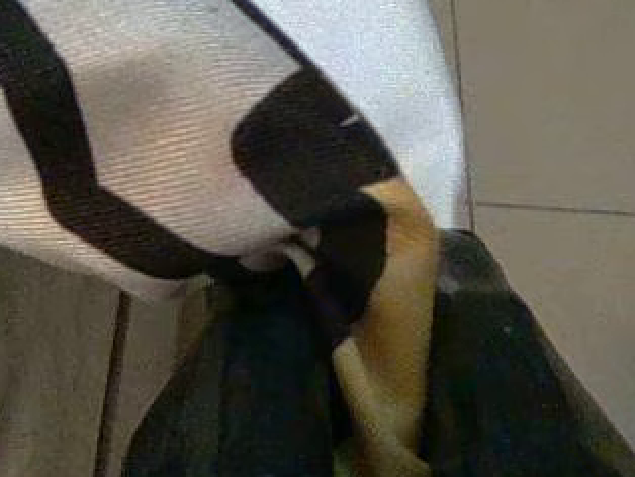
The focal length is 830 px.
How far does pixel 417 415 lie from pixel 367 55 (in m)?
0.04

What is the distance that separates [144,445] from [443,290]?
2.8cm

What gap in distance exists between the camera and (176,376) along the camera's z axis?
2.72 inches

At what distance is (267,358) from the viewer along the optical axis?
66 mm

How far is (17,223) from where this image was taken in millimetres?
71

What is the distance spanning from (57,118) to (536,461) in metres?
0.04

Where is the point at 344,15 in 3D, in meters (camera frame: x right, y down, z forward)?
(0.003, -0.026, 0.095)

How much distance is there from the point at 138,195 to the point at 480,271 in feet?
0.10

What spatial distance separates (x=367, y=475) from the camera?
71 mm

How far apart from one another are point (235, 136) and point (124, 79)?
0.01 m

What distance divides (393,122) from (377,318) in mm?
27

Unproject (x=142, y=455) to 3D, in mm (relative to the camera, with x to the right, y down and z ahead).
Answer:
(-14, 17, 65)

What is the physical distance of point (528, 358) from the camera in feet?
0.22

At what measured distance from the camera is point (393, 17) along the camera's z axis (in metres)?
0.10

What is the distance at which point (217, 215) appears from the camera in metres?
0.07

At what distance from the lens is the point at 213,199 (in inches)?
2.71

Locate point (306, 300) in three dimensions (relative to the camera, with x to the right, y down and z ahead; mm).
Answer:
(-1, 5, 73)

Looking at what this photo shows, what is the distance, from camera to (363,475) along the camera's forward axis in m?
0.07
